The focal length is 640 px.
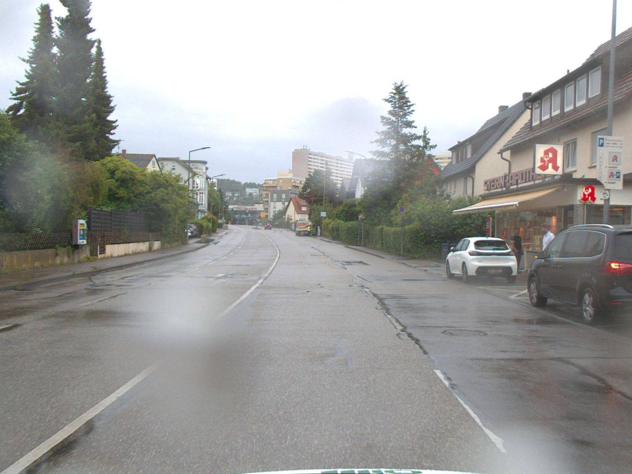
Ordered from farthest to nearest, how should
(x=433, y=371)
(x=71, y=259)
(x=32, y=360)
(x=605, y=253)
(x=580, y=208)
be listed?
(x=71, y=259) > (x=580, y=208) > (x=605, y=253) > (x=32, y=360) > (x=433, y=371)

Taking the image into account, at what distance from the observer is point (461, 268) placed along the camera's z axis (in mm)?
21789

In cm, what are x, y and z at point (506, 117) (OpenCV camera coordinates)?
(1388, -826, 4582)

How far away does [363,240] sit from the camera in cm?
6051

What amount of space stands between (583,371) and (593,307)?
459cm

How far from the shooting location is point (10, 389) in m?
6.29

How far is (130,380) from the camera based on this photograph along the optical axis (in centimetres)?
669

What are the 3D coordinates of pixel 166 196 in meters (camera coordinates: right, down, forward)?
(-10.40, -2.71, 44.97)

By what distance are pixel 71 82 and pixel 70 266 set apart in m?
14.6

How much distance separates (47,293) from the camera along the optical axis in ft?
53.7

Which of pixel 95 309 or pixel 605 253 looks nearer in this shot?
pixel 605 253

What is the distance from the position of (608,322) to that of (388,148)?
4767cm

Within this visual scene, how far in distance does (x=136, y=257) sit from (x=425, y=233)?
16.7 m

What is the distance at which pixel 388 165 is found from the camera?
195 feet

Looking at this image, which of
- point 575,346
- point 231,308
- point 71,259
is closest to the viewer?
point 575,346

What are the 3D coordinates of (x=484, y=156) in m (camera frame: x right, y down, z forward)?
(11.39, -5.18, 42.76)

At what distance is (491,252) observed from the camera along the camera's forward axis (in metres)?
20.5

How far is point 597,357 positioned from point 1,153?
769 inches

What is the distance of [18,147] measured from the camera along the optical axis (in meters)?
21.8

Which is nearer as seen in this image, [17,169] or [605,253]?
[605,253]

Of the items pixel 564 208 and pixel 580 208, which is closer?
pixel 580 208

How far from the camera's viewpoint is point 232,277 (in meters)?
22.2

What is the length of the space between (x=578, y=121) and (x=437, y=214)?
12257mm
